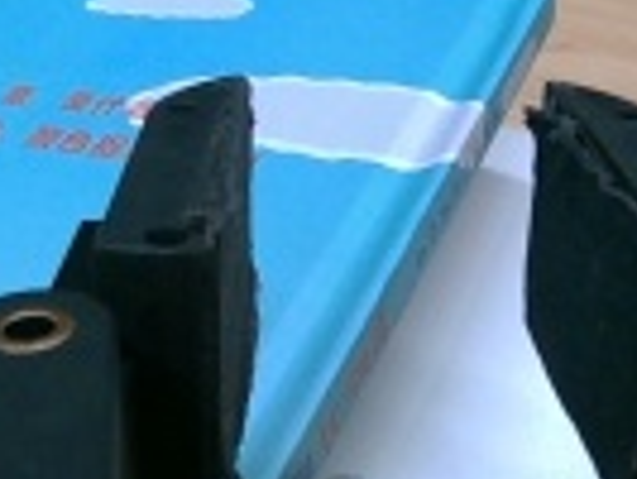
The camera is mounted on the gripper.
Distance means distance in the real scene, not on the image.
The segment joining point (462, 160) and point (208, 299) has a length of 9.8 centimetres.
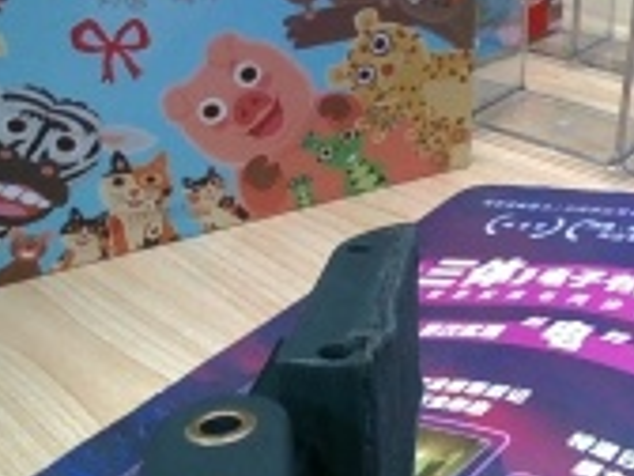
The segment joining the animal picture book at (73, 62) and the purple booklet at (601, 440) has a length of 21.4 centimetres.
